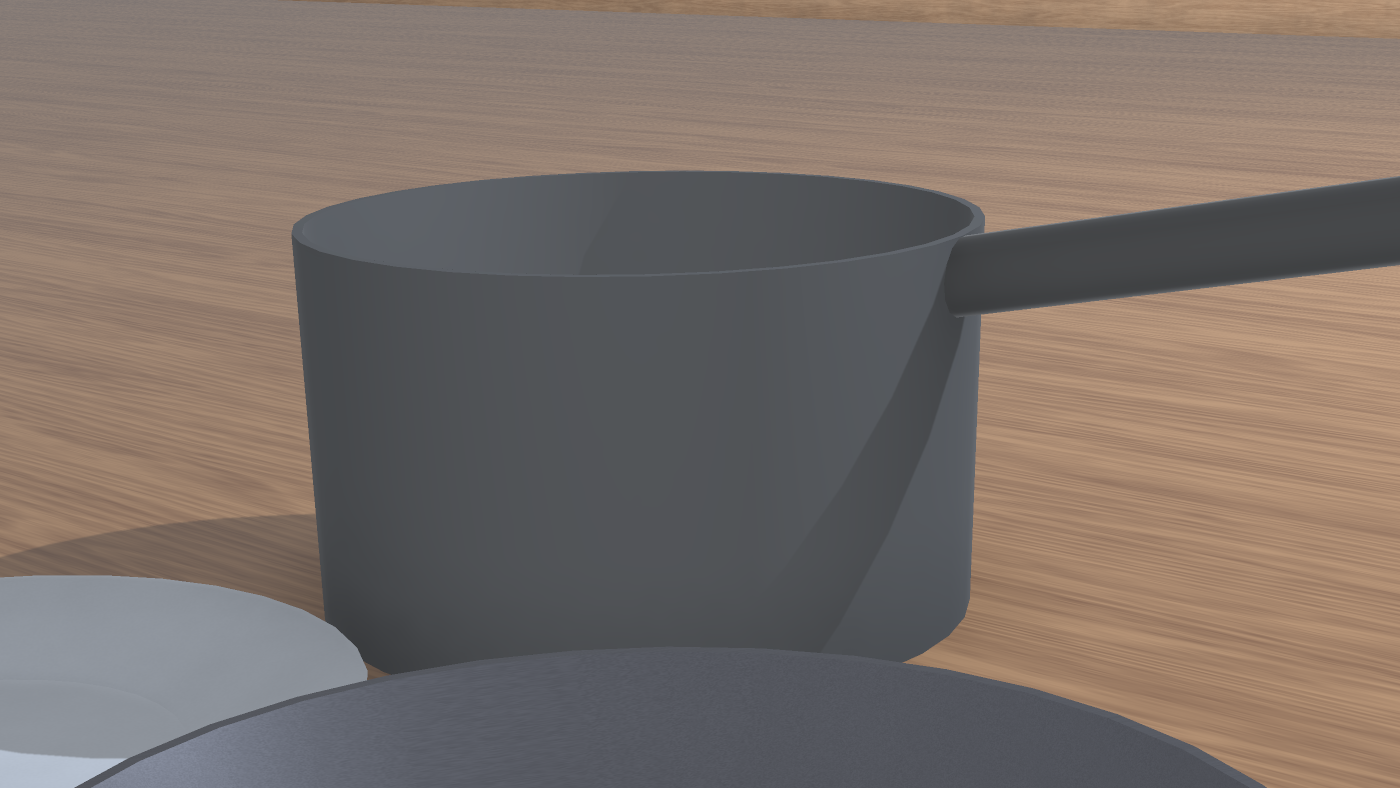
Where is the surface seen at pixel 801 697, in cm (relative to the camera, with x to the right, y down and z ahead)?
(2.2, 6.6, 47.4)

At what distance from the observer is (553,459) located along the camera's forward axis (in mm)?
554

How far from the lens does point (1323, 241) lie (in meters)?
0.54

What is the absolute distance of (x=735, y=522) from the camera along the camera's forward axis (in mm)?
560

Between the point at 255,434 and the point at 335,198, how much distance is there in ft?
2.17

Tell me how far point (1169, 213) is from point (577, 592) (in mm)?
181

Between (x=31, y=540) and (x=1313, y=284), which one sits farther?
(x=1313, y=284)

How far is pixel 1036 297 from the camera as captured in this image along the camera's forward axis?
57.8 cm

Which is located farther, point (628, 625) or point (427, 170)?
point (427, 170)

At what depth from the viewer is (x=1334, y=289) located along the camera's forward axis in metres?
1.12

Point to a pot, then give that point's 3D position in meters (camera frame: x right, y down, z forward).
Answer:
(698, 397), at (0.000, 0.001, 0.549)

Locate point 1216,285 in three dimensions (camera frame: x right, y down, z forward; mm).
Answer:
(132, -28, 560)

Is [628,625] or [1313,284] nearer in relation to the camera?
[628,625]

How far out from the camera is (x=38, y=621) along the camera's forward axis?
1.993 feet

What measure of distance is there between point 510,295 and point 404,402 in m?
0.05

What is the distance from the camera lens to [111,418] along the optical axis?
891 millimetres

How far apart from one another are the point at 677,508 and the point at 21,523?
0.970 ft

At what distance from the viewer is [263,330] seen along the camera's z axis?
1062 mm
